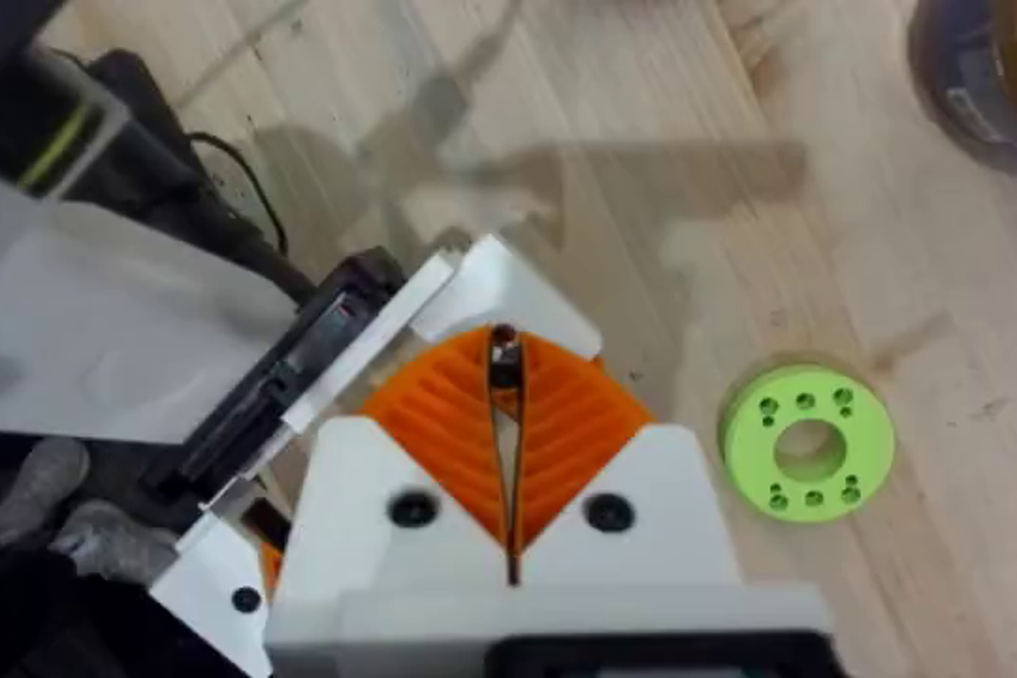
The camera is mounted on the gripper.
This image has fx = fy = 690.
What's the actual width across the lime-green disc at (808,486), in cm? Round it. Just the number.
9
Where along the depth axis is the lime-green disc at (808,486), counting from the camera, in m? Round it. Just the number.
0.38
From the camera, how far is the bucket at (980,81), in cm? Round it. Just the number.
29
